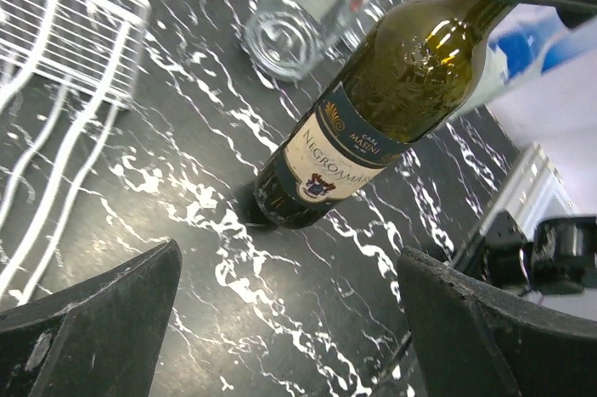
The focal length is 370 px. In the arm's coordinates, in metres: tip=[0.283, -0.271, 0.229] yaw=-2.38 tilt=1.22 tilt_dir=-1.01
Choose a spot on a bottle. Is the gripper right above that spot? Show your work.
Bottle: at (407, 80)
Going straight down, the gripper lands at: (175, 287)
Gap right in the image ≈ 0.073 m
Gap up in the image ≈ 0.101 m
Image right, in the arm's axes = (cos(yaw), sin(yaw)) = (cos(-2.38), sin(-2.38)) = (-0.724, -0.690)
Image up, in the arm's axes = (-sin(yaw), cos(yaw)) = (0.690, -0.724)
Move = gap right · image right + gap up · image up = 0.073 · (-0.724, -0.690) + 0.101 · (0.690, -0.724) = (0.017, -0.123) m
New position = tip + move = (0.283, -0.271) + (0.017, -0.123) = (0.300, -0.394) m
Length of the move = √(0.017² + (-0.123)²) = 0.124 m
Lined up (within 0.02 m)? 0.124 ≥ 0.02, so no
